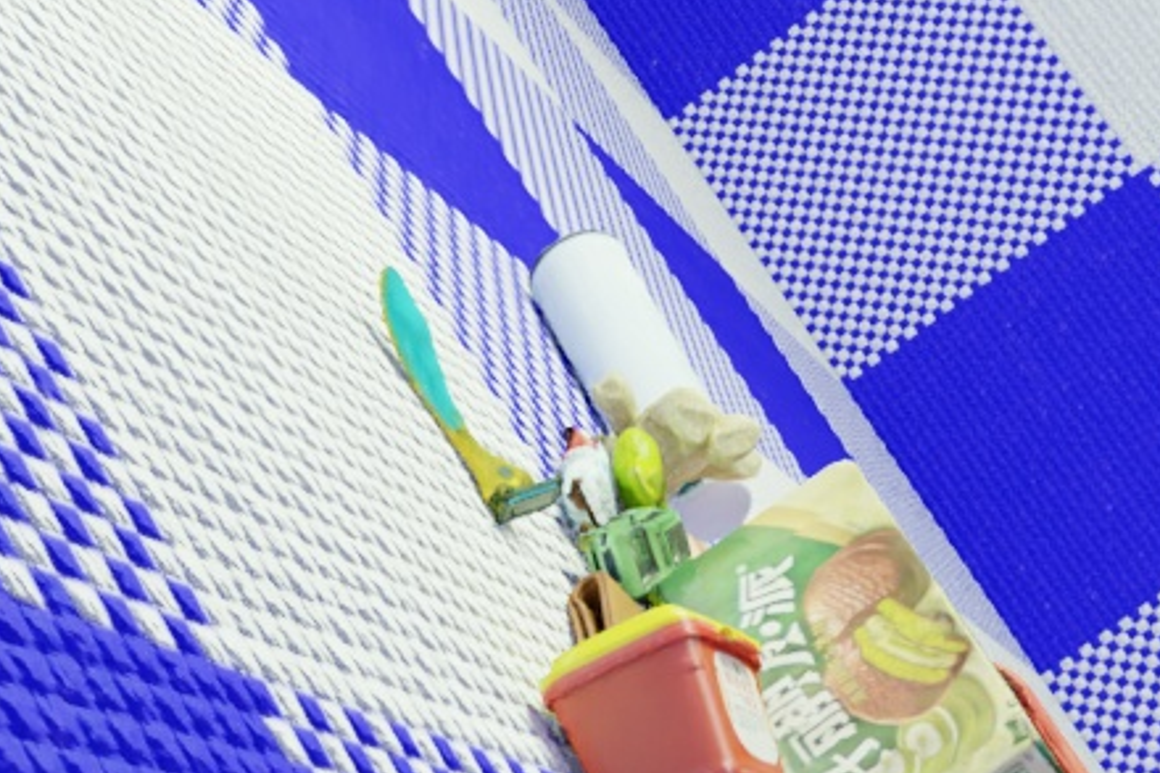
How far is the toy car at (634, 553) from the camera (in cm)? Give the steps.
Edge pixels: (579, 531), (654, 598)
True span parallel to the image plane ~ 4.9 cm
Apparent span = sqrt((654 - 579)**2 + (598 - 531)**2) = 101 px
Focal length ~ 2420 px
Distance = focal length * true span / apparent span = 2420 * 4.9 / 101 = 117.4 cm
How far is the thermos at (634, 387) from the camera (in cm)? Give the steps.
Edge pixels: (548, 246), (750, 514)
True span parallel to the image plane ~ 20.7 cm
Apparent span = sqrt((750 - 548)**2 + (514 - 246)**2) = 336 px
Distance = focal length * true span / apparent span = 2420 * 20.7 / 336 = 149.1 cm
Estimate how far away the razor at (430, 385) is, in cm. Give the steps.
Edge pixels: (380, 276), (550, 508)
True span parallel to the image plane ~ 13.2 cm
Apparent span = sqrt((550 - 380)**2 + (508 - 276)**2) = 288 px
Distance = focal length * true span / apparent span = 2420 * 13.2 / 288 = 110.9 cm
